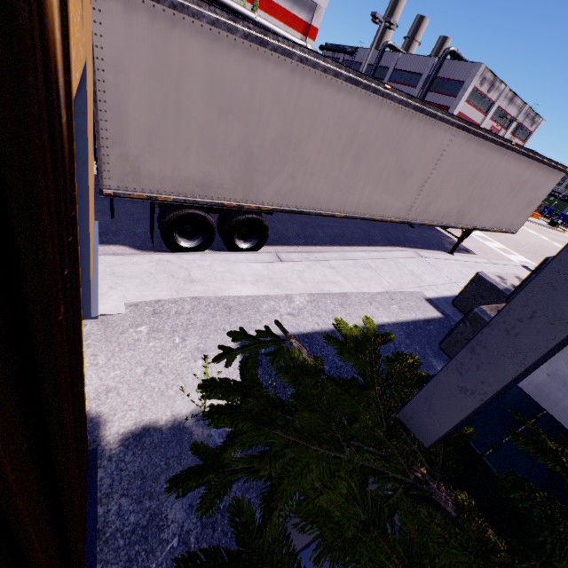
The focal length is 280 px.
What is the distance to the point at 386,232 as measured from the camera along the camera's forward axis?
421 inches

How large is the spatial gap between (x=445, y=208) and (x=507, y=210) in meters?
3.88

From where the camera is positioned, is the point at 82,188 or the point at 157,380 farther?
the point at 157,380

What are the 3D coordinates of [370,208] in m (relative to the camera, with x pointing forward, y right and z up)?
(7.52, 2.29, 2.01)

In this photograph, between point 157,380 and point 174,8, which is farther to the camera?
point 174,8

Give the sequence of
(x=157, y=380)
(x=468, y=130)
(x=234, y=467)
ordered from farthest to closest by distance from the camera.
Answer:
(x=468, y=130)
(x=157, y=380)
(x=234, y=467)

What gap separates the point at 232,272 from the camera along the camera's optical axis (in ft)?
16.4

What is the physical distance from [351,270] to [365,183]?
215 cm

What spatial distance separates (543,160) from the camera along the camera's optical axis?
31.6 ft

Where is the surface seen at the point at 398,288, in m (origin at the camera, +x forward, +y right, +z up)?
(6.80, 2.73, -0.12)

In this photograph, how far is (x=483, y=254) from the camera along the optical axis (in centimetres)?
1370

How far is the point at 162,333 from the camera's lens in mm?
3393

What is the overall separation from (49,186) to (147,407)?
2.70 metres

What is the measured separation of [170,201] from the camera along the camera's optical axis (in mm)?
5152

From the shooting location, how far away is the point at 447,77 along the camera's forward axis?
140 ft

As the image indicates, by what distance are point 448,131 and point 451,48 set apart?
49832 mm

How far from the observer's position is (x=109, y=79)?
12.5 feet

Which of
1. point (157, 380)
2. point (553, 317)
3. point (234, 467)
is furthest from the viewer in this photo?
point (157, 380)

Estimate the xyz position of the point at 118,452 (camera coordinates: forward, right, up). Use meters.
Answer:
(2.35, -1.37, -1.39)

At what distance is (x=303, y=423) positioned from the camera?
3.95ft

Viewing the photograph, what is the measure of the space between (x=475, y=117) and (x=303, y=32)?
33209 millimetres

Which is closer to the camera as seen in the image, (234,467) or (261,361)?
(234,467)

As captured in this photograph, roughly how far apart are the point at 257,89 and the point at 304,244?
4.02m
